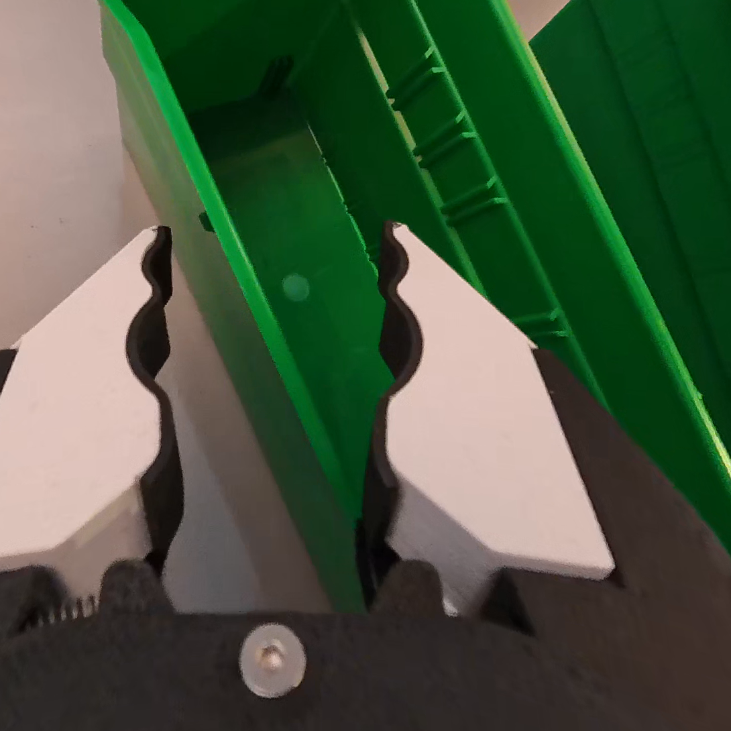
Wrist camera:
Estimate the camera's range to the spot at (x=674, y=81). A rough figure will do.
9 inches.
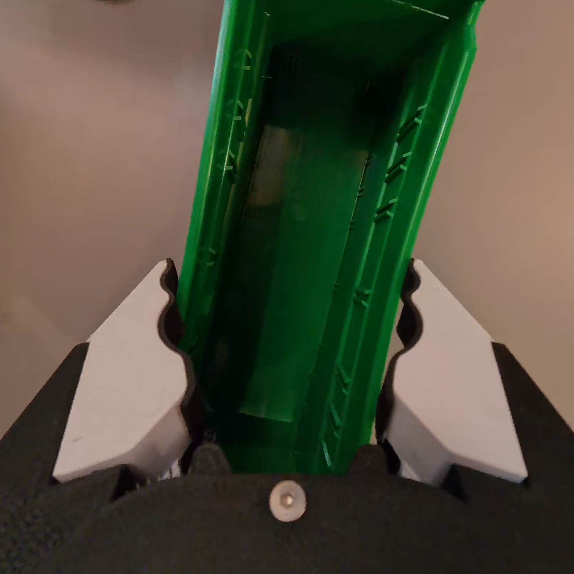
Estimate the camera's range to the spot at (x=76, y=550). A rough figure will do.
2 inches.
